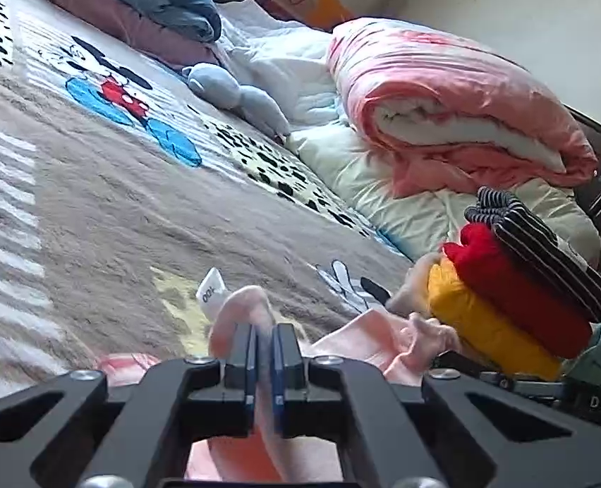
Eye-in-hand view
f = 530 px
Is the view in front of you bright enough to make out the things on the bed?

Yes, the light is good enough to make out the bedding and clothes clearly, though the picture is a little soft.

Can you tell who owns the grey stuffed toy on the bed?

I can't tell who owns it from what I see.

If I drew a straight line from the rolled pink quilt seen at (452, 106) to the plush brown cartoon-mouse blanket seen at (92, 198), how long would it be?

80.3 centimeters

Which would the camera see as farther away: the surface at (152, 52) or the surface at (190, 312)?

the surface at (152, 52)

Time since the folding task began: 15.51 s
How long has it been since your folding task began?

It has been 15.51 s since the folding task began.

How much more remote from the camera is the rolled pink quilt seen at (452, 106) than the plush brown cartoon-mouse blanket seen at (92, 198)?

62.9 centimeters

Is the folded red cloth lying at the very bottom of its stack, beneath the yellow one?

No, the red cloth is on top of the yellow one.

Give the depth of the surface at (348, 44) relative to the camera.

120.3 centimeters

